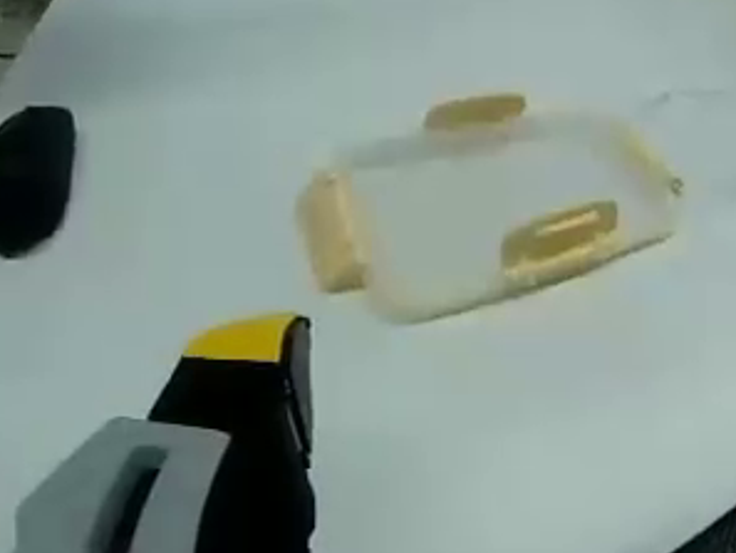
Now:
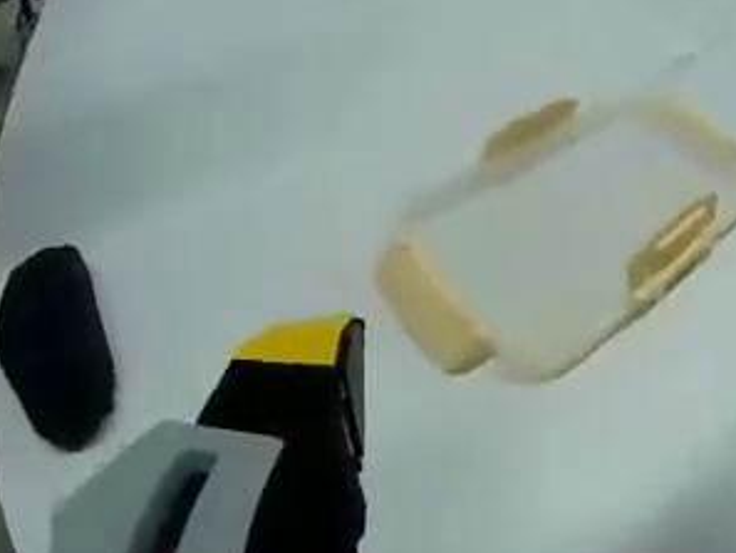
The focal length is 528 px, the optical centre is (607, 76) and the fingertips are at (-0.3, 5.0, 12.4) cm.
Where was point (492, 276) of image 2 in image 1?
[395, 226]
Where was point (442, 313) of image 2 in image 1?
[337, 241]
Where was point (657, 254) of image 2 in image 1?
[537, 240]
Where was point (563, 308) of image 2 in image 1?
[445, 269]
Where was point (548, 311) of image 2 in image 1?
[431, 267]
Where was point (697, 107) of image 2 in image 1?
[649, 137]
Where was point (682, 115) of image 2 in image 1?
[631, 140]
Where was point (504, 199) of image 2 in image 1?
[437, 170]
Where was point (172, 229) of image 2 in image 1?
[155, 125]
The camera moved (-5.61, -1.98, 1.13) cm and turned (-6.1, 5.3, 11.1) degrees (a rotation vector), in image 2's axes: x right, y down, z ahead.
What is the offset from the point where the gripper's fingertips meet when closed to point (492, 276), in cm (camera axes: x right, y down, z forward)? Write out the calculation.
Match in image 1: (395, 226)
Lens distortion: too large to triangulate
Estimated depth ≈ 21.2 cm
Right of the camera ≈ -4.9 cm
Down from the camera ≈ 8.6 cm
Offset = (right, down, depth) - fingertips = (-4.9, 8.6, 21.2) - (-0.3, 5.0, 12.4) = (-4.6, 3.6, 8.8) cm
If I closed now, would that point be between the fingertips? no
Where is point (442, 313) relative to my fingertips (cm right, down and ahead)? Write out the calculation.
Match in image 1: (337, 241)
Lens distortion: too large to triangulate
Estimated depth ≈ 19.0 cm
Right of the camera ≈ -6.7 cm
Down from the camera ≈ 9.6 cm
Offset = (right, down, depth) - fingertips = (-6.7, 9.6, 19.0) - (-0.3, 5.0, 12.4) = (-6.4, 4.6, 6.6) cm
If I closed now, would that point be between the fingertips? no
